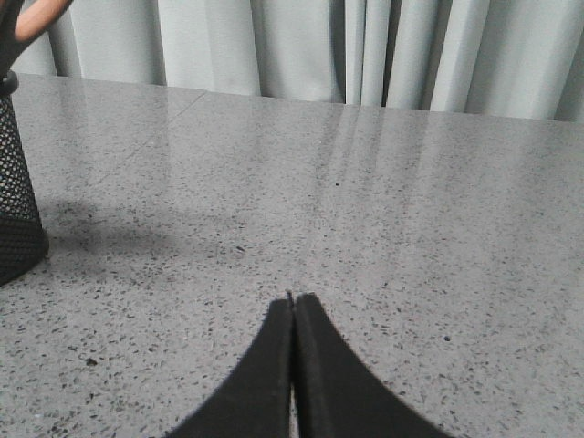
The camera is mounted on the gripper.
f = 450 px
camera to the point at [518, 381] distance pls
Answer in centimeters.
19.6 cm.
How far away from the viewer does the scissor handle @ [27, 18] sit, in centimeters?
20.1 cm.
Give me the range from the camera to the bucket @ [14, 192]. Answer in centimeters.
22.9 cm.
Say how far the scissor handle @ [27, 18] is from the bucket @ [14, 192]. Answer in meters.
0.085 m.
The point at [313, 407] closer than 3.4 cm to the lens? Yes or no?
No.
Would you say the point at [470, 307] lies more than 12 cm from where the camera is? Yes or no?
Yes.
